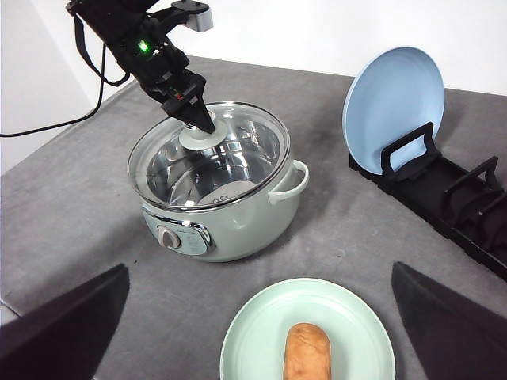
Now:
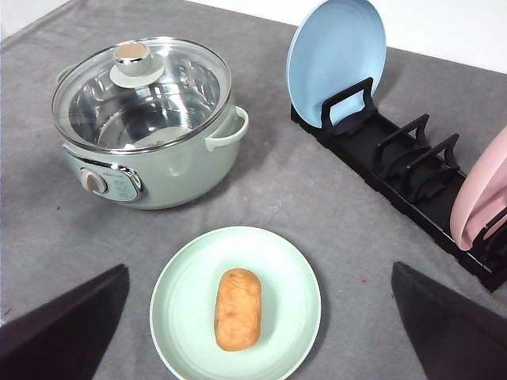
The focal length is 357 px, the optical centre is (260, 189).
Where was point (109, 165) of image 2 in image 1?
[182, 222]
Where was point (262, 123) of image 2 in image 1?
[321, 172]
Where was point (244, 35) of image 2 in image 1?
[299, 89]
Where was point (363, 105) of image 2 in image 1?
[424, 149]
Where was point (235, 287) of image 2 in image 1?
[303, 344]
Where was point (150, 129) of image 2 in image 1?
[215, 184]
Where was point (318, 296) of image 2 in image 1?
[392, 355]
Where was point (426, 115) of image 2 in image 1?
[495, 158]
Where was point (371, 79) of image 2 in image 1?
[431, 124]
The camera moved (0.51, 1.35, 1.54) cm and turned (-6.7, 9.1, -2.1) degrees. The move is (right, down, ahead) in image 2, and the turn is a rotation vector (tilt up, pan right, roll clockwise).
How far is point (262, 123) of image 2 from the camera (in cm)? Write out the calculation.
Same point in image 1: (321, 172)
Lens distortion: small
Corrected for the turn = (321, 172) rotated by (6.7, -9.1, 2.1) degrees = (265, 131)
Shift in y = 131 - 123 = 8 px, too small to triangulate
Depth ~ 64.2 cm
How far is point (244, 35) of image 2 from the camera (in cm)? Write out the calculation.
Same point in image 1: (299, 89)
Lens distortion: small
Corrected for the turn = (299, 89) rotated by (6.7, -9.1, 2.1) degrees = (247, 43)
Shift in y = 43 - 35 = 8 px, too small to triangulate
Depth ~ 82.0 cm
